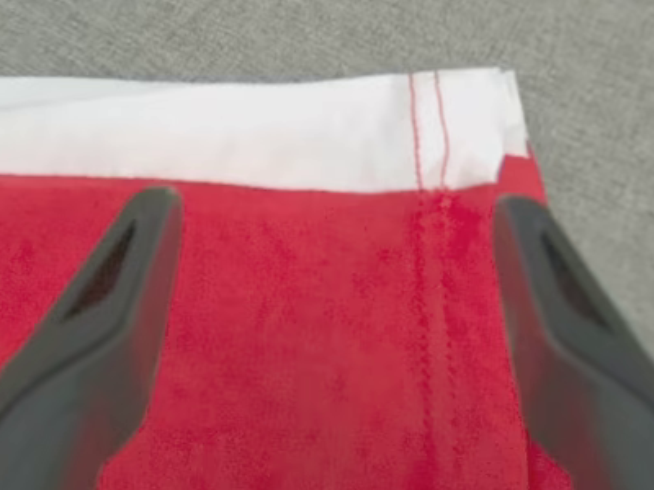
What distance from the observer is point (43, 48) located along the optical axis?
0.194 meters

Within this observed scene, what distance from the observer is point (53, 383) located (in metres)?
0.077

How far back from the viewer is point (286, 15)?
0.202 metres

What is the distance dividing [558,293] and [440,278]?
0.091 m

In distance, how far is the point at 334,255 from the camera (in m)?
0.181

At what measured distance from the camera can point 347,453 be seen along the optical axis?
166 millimetres

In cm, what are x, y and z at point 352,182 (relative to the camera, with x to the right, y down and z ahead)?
(0.6, -1.5, 18.7)

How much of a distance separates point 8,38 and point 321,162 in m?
0.083

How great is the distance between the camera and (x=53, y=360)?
0.259 feet

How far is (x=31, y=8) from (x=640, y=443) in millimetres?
180

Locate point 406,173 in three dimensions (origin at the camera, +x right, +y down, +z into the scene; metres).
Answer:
(0.019, -0.017, 0.187)

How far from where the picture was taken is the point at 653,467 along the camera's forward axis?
69 mm

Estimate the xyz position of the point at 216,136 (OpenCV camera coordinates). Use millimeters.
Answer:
(-26, -26, 187)

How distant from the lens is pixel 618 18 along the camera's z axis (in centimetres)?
21.2

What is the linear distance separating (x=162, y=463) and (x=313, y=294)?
0.151 ft

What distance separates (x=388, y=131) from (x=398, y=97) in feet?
0.034

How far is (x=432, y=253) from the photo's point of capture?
0.592 feet
